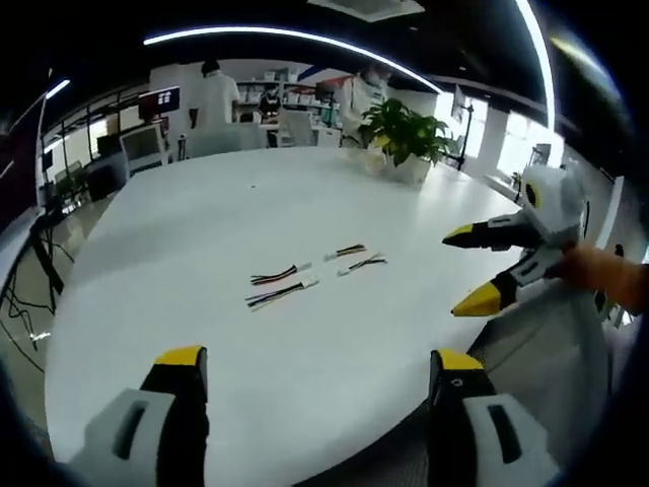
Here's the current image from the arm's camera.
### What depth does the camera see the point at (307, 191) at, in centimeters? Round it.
I'd estimate 58 cm.

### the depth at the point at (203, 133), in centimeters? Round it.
Close to 105 cm.

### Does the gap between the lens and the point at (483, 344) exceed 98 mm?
yes

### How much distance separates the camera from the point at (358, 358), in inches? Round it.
That's 8 in.

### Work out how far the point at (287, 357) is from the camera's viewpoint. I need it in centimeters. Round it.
About 20 cm.

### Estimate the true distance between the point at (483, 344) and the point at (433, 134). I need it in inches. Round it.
Close to 27 in.

